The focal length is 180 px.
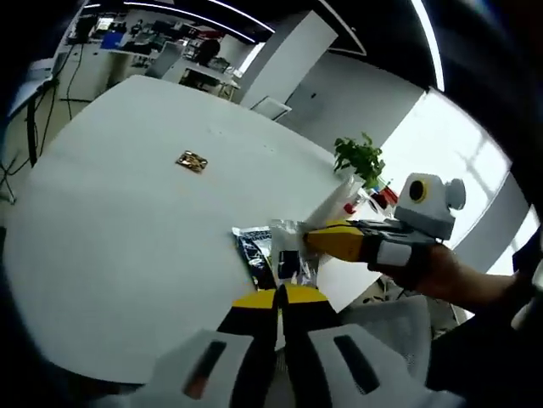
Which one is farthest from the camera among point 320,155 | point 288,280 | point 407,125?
point 407,125

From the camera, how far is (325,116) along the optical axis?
113.40 inches

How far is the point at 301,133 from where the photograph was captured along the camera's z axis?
3.25 m

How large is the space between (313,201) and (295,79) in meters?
2.88

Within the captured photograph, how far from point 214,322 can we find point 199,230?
14.0cm

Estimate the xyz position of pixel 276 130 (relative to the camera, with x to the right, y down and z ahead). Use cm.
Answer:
(0.7, -45.6, 105.8)

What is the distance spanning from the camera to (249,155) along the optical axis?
55.7 centimetres

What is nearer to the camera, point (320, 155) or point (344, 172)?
point (344, 172)

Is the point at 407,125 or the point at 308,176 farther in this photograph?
the point at 407,125

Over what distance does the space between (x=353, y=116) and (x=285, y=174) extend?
2652 millimetres

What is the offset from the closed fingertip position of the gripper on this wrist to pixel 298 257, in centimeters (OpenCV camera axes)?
(2.1, -0.6, 1.5)

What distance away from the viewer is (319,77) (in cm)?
296.9

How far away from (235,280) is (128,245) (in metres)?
0.16

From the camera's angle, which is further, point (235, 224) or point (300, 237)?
point (235, 224)

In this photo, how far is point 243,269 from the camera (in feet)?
0.84

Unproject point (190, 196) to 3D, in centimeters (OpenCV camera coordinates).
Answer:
(-15.1, -1.2, 29.5)

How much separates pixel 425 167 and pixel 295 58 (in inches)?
100.95

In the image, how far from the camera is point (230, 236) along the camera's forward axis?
288 millimetres

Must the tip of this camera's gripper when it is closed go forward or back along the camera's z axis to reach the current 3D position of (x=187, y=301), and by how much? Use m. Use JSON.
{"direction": "forward", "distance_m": 0.048}

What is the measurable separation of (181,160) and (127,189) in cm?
15.3

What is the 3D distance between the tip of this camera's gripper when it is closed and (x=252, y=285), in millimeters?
142

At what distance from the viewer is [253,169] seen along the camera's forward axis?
1.648 ft

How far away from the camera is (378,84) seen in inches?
84.49

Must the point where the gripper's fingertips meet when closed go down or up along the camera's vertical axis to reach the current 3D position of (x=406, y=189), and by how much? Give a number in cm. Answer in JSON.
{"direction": "up", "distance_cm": 6.7}

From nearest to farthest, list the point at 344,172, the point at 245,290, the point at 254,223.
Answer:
the point at 245,290 < the point at 254,223 < the point at 344,172

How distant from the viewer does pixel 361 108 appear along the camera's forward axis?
2403 millimetres

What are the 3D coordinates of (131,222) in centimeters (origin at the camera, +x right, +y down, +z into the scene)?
(-20.1, 2.6, 19.1)
